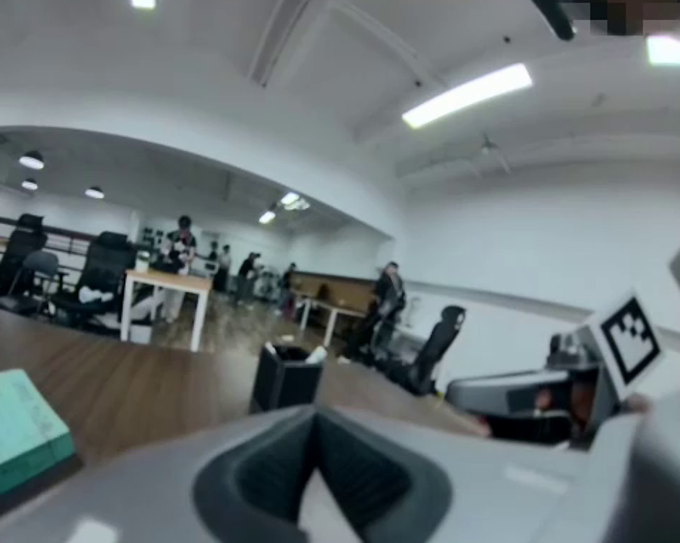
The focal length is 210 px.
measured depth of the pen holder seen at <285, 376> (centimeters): 30.2
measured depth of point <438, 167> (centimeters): 290.9
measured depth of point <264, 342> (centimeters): 281.5
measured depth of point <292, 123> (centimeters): 253.4
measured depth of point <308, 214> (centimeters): 617.8
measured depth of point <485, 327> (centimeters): 244.8
